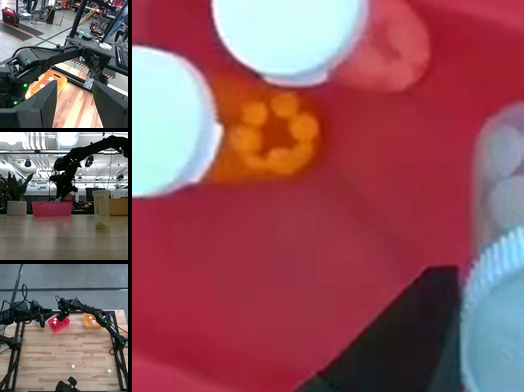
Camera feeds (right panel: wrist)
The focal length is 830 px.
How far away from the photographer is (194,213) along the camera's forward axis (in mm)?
222

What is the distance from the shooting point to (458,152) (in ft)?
0.641

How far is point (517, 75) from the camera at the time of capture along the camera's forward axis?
7.44 inches

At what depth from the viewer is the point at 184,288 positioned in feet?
0.736

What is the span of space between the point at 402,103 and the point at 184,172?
2.66 inches

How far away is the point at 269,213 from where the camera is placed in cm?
21.5

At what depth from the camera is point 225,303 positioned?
0.220 metres

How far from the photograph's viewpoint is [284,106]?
0.667 ft

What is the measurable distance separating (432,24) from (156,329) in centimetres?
10.5

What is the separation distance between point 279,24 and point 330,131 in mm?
67

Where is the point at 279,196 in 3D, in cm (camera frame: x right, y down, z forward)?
(-1.1, 0.0, 21.4)

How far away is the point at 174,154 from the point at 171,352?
0.299ft

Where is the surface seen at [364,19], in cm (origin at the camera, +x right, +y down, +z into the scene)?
(0.6, -3.0, 14.1)

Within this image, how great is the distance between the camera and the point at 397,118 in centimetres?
20.1

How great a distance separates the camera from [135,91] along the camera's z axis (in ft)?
0.496

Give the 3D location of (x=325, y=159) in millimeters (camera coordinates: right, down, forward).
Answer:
(0, -9, 208)
